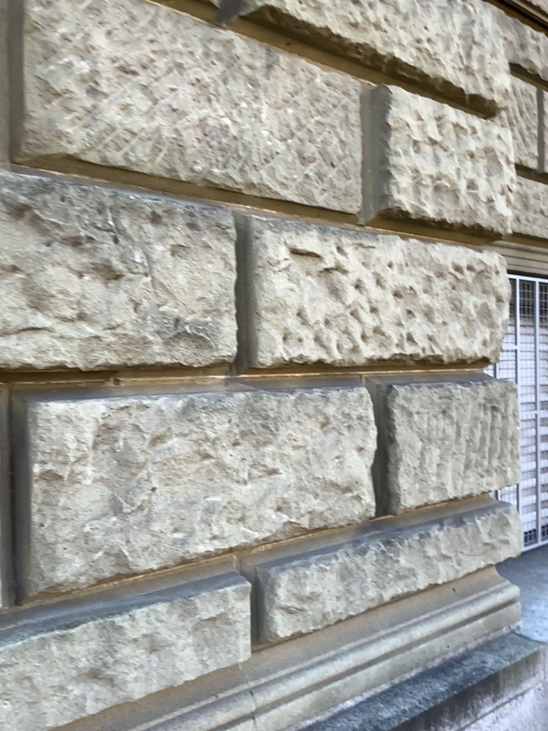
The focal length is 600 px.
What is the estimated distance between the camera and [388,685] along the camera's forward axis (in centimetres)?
195

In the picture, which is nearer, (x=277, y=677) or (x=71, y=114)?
(x=71, y=114)

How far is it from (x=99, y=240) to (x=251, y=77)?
0.74m

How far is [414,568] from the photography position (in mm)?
2084

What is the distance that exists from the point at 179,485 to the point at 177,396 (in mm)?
225

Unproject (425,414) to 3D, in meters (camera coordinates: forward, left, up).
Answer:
(2.13, -0.54, -0.20)

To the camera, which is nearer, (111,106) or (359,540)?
(111,106)

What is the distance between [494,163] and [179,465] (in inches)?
70.0

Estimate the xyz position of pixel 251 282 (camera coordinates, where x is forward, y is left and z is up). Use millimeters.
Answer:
(1695, 61, 210)

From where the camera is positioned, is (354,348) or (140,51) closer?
(140,51)

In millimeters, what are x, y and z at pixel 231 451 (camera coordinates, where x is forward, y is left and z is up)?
(1626, 112, -252)

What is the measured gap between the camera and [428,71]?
2209 mm

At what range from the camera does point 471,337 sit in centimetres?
233

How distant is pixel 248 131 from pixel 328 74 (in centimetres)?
42

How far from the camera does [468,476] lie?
228cm

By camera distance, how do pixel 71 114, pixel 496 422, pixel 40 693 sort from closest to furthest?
pixel 40 693
pixel 71 114
pixel 496 422

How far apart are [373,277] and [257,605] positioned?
1.07m

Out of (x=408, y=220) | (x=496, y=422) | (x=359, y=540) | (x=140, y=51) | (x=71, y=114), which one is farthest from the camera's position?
(x=496, y=422)

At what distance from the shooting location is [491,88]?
2.50 m

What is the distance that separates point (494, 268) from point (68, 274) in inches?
67.9

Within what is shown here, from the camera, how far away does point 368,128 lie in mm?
2064

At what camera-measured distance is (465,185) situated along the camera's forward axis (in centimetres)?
230

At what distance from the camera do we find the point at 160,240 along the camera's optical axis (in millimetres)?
1521
